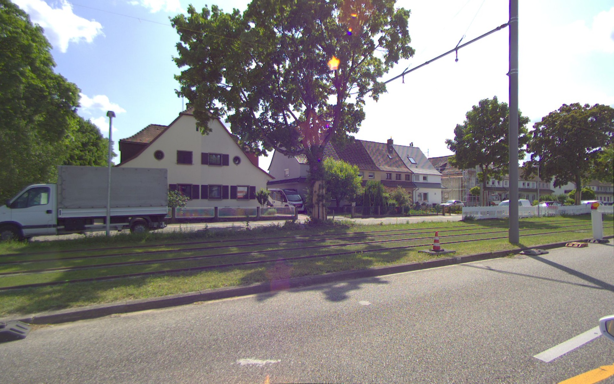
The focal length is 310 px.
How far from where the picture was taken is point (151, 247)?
389 inches

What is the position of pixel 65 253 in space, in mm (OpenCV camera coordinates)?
(-6747, 1574, 8721)

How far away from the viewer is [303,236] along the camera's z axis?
1266cm

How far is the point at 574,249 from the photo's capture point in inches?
381

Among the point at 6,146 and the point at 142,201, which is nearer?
the point at 142,201

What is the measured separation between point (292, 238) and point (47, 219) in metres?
9.02

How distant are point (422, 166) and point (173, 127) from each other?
37.9 meters

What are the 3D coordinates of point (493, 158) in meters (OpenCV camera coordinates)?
(14.73, -2.73, 25.23)

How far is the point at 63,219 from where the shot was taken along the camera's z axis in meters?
11.8

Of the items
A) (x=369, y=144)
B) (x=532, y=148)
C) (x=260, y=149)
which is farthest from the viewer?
(x=369, y=144)

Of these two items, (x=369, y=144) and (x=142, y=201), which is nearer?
(x=142, y=201)

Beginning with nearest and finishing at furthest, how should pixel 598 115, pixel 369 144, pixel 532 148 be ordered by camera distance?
pixel 598 115 → pixel 532 148 → pixel 369 144

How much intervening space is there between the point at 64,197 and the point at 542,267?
15.2 metres

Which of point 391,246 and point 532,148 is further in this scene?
point 532,148

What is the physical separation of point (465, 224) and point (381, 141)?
109 ft

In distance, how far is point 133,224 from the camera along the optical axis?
13.0 metres

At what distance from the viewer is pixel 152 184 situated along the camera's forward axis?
13.3 m

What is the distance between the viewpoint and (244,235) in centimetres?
1298

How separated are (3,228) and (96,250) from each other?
4705mm

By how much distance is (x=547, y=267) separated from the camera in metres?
7.15

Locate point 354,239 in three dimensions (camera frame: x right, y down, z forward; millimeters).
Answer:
(1705, 1632, 11876)

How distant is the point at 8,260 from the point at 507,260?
1240cm

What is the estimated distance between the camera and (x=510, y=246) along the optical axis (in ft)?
31.6
